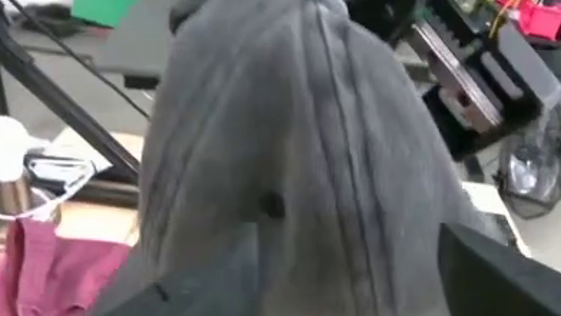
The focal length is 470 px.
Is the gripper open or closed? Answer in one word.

Open

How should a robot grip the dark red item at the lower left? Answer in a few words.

Gently pinch a fold of the cloth

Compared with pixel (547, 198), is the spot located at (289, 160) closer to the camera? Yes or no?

yes

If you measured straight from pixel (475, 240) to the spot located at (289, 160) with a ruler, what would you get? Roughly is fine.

5 cm

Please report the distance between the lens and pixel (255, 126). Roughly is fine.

I'd say 12 cm.

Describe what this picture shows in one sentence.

A large piece of grey fabric with visible seams fills the middle of the view, with a cluttered workspace, dark red cloth and black equipment behind it.

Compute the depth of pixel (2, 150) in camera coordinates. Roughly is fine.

About 56 cm from the camera.

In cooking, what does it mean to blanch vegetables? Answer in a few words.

Boil briefly, then cool in ice water

